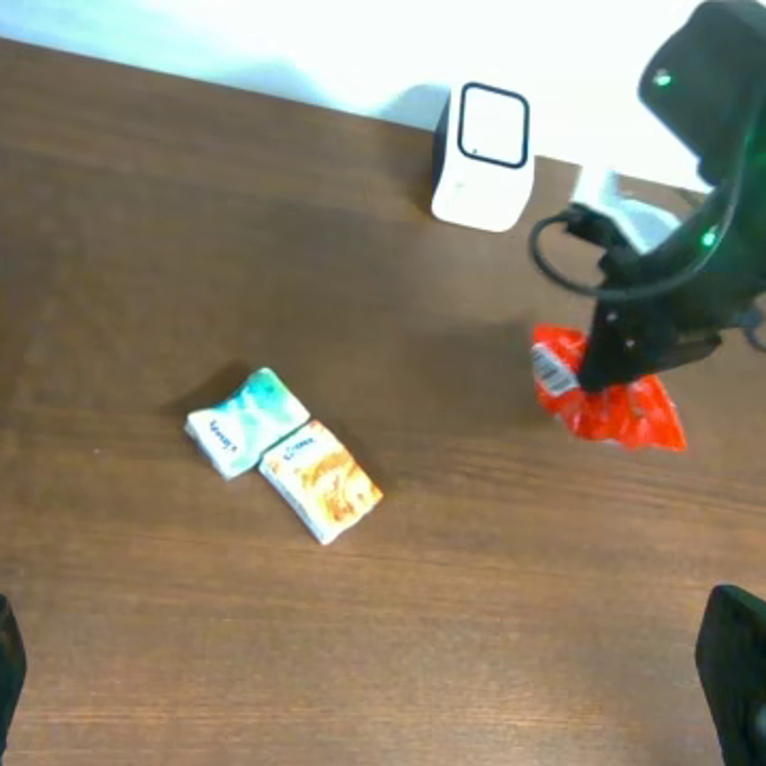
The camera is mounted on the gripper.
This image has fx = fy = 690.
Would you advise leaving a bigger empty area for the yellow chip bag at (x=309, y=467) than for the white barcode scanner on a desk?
no

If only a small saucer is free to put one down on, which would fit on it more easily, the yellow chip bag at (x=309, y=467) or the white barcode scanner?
the yellow chip bag

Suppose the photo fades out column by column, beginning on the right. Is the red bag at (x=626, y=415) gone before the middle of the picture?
yes

